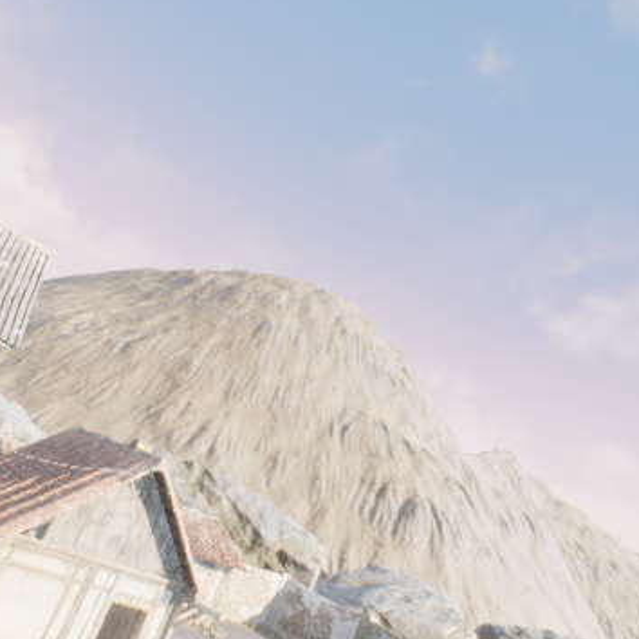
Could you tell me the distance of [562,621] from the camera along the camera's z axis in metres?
75.6

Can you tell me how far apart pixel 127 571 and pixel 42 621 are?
2.28 metres

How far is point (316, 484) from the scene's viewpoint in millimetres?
62662

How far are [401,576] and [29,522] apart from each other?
100 feet

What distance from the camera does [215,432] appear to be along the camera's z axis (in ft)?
210

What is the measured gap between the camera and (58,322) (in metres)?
77.8

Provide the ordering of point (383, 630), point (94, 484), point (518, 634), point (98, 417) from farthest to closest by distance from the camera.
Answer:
point (98, 417) > point (518, 634) > point (383, 630) > point (94, 484)

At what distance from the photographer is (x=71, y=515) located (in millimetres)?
14764

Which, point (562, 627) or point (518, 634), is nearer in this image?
point (518, 634)

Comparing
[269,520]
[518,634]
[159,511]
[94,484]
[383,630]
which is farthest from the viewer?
[269,520]

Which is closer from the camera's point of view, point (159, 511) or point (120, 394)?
point (159, 511)

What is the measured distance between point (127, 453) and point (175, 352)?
201 ft

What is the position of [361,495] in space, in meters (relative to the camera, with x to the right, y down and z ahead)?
(4.61, 19.62, 63.89)

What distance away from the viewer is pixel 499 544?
242 ft

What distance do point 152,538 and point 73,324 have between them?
69.2 m

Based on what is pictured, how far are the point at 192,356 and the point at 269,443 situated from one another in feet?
56.4

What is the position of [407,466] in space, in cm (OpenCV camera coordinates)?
(1099, 1882, 7337)

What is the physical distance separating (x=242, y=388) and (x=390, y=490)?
22.3 m

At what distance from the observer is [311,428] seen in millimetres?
72981

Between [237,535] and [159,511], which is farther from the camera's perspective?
[237,535]

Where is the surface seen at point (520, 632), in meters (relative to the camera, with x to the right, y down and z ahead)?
(11.94, 18.75, 34.66)

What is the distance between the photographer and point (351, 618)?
3120cm

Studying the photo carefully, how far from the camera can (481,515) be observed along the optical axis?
250 feet
